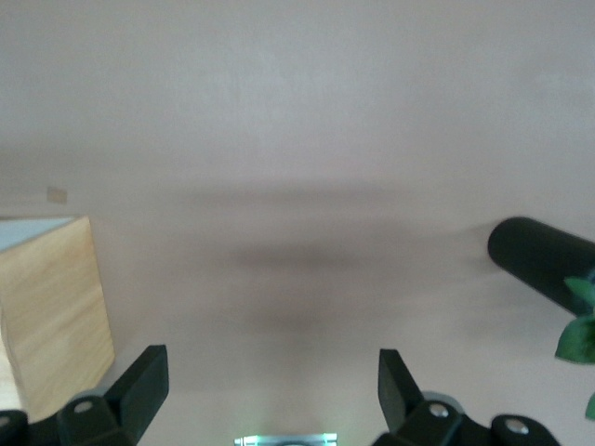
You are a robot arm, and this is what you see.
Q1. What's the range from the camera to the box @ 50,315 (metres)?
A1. 0.455 metres, roughly.

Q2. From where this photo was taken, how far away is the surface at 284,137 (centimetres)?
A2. 53.7 centimetres from the camera.

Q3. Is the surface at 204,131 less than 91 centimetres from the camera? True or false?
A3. True.

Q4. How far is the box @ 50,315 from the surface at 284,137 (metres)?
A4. I'd say 0.394 metres.

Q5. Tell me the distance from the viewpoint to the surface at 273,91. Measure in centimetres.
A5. About 51.9 centimetres.

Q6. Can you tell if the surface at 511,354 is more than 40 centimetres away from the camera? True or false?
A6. True.

